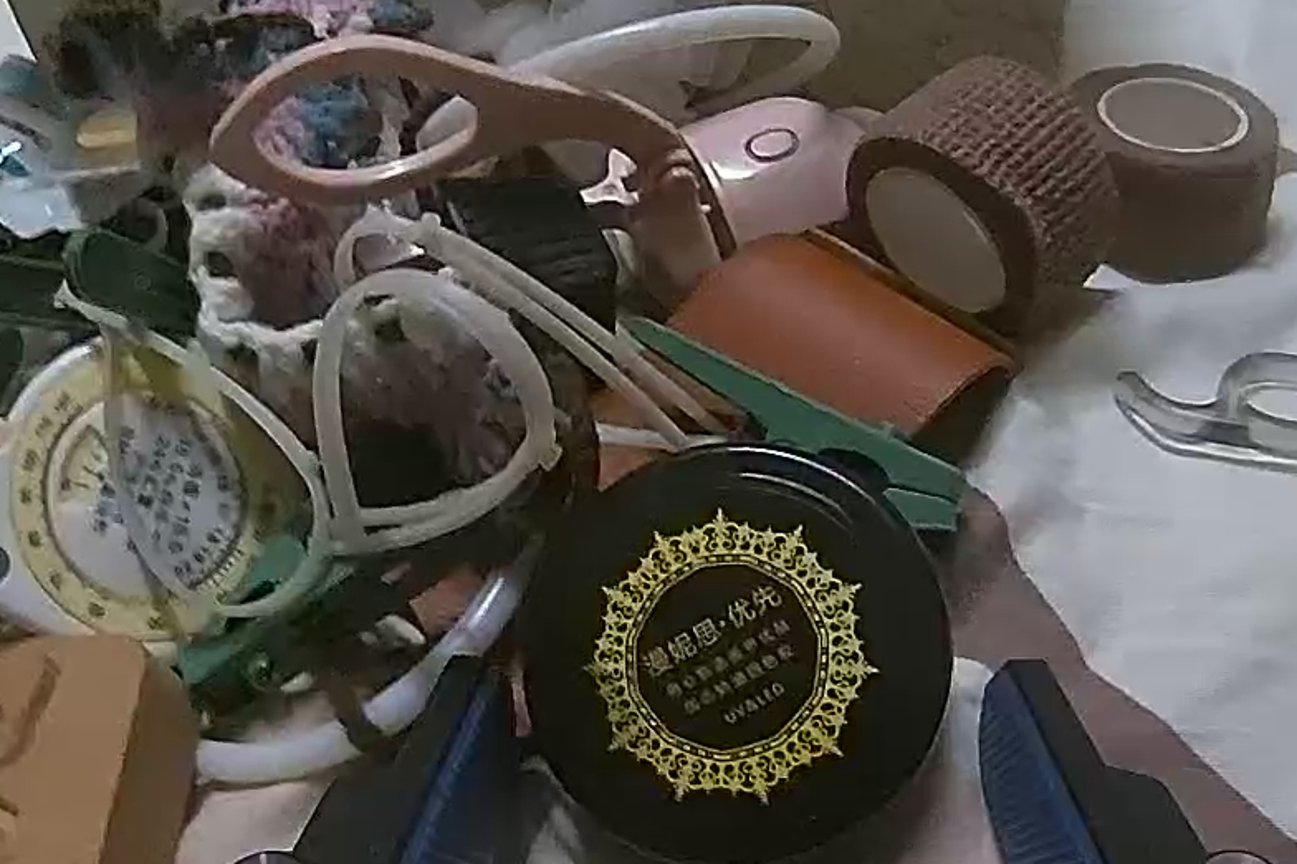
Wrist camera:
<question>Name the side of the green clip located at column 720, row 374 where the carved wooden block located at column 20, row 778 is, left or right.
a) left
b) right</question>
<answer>a)</answer>
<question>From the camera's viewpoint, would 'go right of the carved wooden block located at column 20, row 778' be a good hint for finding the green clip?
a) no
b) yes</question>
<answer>b)</answer>
